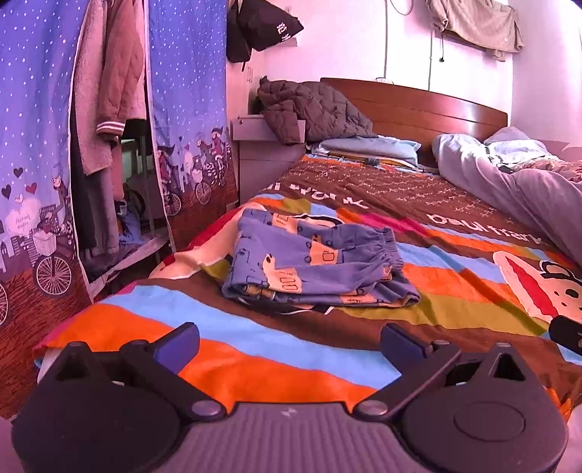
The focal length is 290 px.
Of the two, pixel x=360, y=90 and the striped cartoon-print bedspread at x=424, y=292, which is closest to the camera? the striped cartoon-print bedspread at x=424, y=292
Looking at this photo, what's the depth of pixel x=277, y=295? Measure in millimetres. 284 millimetres
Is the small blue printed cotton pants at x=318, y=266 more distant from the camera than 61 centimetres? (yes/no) no
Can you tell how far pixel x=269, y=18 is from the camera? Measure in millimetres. 1168 millimetres
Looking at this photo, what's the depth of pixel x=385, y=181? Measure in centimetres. 109.5 centimetres
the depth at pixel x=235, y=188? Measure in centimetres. 150.2 centimetres
